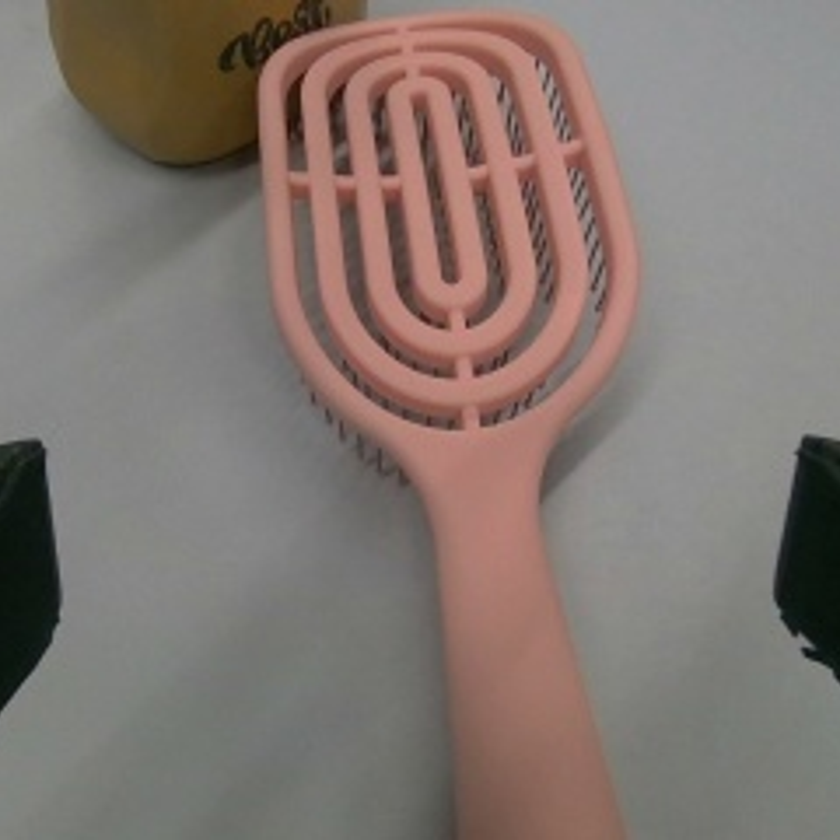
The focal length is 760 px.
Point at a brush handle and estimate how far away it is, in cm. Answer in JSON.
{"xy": [533, 789], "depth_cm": 11.7}
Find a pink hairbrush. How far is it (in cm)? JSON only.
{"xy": [456, 267], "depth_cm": 15.6}
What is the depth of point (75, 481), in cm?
17.3
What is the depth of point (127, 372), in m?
0.183
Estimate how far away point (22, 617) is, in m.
0.079
